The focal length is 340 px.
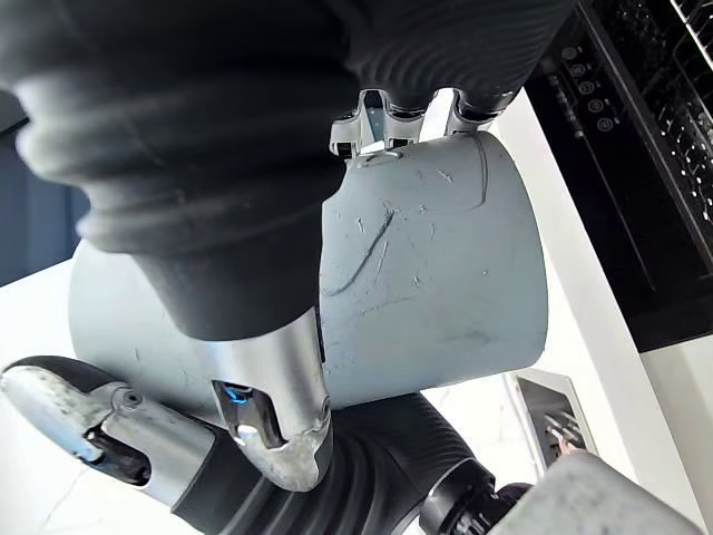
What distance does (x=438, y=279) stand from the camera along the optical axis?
0.095 metres

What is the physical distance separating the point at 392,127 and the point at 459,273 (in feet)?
0.259

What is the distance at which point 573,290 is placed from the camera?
331mm

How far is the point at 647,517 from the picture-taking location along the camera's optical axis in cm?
8.3

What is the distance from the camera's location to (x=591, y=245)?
0.336 m

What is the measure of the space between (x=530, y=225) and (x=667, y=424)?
0.359m

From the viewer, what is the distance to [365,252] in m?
0.092

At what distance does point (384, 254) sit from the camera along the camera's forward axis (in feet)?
0.322

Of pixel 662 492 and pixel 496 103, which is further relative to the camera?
pixel 662 492

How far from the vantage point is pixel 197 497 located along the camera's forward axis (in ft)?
0.360

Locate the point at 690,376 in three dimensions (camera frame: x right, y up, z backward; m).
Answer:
(0.327, -0.093, -0.316)

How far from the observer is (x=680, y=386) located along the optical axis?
31.6cm

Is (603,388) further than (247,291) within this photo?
Yes

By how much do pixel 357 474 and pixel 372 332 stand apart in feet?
0.182

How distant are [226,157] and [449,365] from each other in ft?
0.283

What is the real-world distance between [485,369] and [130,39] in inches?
4.37

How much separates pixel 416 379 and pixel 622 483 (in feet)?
0.205

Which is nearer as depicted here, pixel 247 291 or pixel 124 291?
pixel 247 291

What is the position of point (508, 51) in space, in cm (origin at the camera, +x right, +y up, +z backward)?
(3.1, 4.4, -6.6)

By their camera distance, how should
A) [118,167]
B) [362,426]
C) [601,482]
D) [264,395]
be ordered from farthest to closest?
[362,426], [601,482], [264,395], [118,167]

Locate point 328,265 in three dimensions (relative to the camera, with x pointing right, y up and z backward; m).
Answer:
(-0.005, 0.004, -0.092)

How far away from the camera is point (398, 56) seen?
6.3 centimetres

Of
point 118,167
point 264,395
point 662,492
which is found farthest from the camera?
point 662,492
